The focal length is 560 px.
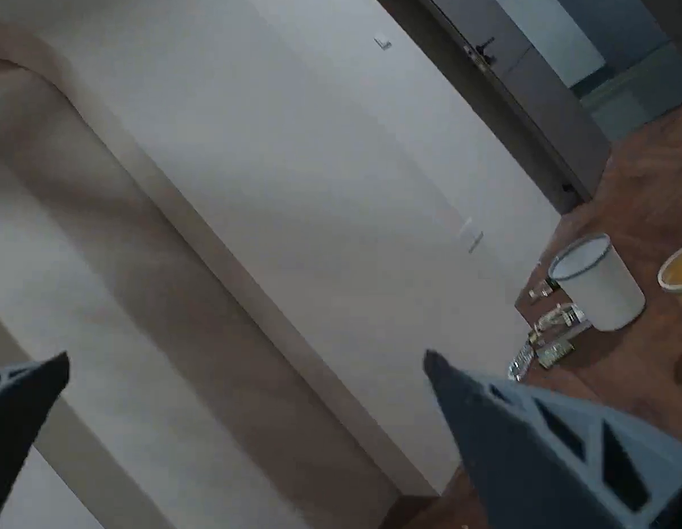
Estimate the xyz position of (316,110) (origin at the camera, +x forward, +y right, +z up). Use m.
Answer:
(2.129, -0.077, 0.592)

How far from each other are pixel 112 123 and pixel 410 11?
2072 mm

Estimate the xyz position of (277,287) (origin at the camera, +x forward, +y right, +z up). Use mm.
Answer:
(1761, -189, -82)

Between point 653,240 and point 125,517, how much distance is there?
2.13 meters

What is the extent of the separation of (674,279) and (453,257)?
2.751ft

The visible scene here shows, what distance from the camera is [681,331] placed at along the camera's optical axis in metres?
1.70

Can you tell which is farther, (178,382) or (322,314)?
(322,314)

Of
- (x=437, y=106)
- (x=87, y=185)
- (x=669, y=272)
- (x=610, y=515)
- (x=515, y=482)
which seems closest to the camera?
(x=610, y=515)

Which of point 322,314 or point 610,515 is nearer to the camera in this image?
point 610,515

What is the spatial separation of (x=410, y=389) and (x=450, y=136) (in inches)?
57.89

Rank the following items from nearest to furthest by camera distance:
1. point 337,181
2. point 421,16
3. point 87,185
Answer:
point 87,185 < point 337,181 < point 421,16

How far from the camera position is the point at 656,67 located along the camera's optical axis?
4.18 meters

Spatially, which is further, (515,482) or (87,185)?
(87,185)

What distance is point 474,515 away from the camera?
1.66 metres

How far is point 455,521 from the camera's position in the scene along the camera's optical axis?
1.69 m

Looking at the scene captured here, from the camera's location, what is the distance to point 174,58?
1834 mm

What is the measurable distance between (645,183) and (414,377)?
1.64 m

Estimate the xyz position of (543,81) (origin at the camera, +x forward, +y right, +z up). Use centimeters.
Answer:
(324.1, 119.9, 103.9)

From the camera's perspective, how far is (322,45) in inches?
102.07

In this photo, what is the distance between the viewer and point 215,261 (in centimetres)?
179.5

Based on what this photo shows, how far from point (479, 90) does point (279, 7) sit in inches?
48.68

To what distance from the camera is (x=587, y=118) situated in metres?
3.39

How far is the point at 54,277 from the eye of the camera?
5.111 feet
